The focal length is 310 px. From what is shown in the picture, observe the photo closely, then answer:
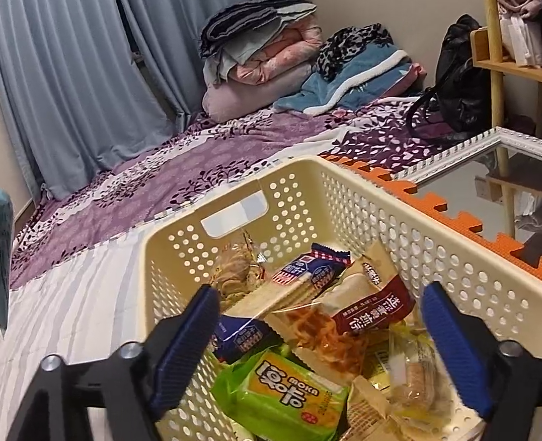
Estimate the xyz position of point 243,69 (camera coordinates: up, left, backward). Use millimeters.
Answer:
(656, 141, -1251)

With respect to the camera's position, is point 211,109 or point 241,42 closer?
point 241,42

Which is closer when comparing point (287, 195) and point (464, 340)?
point (464, 340)

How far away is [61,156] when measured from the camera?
1398mm

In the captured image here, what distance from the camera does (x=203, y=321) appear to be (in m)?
0.099

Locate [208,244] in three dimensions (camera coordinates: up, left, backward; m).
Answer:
(-0.025, 0.064, -0.310)

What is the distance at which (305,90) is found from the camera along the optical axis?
1.319 meters

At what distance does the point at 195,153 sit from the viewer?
3.963 ft

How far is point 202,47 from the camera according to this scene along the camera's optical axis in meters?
1.193

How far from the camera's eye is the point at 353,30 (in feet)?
3.529

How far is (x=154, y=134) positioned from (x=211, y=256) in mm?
1430

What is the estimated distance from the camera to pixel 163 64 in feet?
4.555

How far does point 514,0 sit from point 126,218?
113.8 cm

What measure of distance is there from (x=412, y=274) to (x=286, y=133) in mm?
896

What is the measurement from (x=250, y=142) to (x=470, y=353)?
3.518 feet

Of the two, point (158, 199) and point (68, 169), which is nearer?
point (158, 199)

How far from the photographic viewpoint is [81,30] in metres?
1.167
